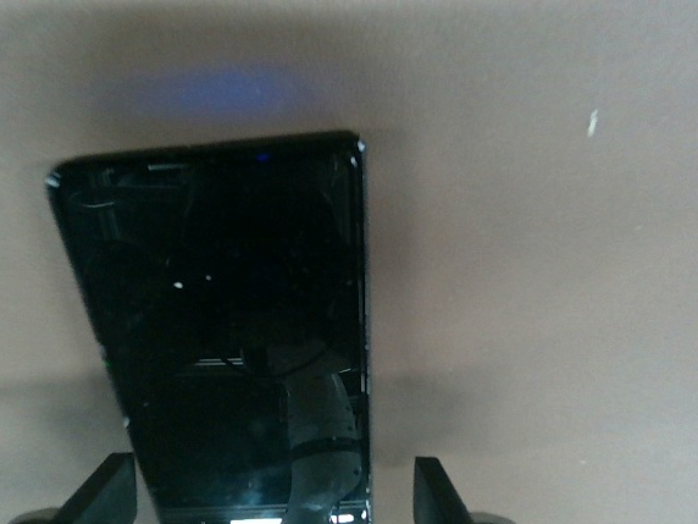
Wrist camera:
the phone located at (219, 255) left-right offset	0.01 m left
